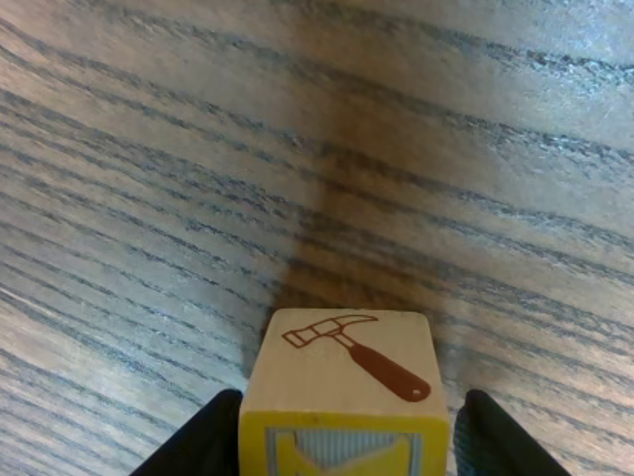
[request] Please report the distance between the lens and the spot at column 373, row 217. In centimetres, please.
[reply] 9.1 centimetres.
[request] please estimate depth for the spot at column 559, row 309
In centimetres, please.
[reply] 9.3 centimetres.
[request] Q: distance between the spot at column 390, row 347 and the spot at column 559, row 309, in centimetres?
[reply] 3.5 centimetres.
[request] Depth to the spot at column 390, row 347, please. In centimetres, please.
[reply] 8.7 centimetres.
[request] Measure the spot at column 373, row 217 to the spot at column 215, row 85, straight line. In centimetres, please.
[reply] 3.6 centimetres.
[request] How far does the spot at column 479, row 315 sit from the spot at column 26, row 145, in centimetres?
[reply] 9.0 centimetres.
